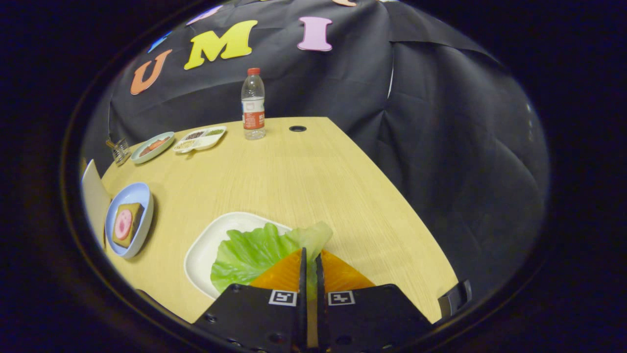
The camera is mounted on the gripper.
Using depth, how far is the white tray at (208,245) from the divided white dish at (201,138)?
40.4 cm
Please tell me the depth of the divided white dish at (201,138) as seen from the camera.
37.7 cm
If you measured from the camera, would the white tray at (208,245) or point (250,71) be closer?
the white tray at (208,245)
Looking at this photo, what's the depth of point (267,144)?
39.8 cm
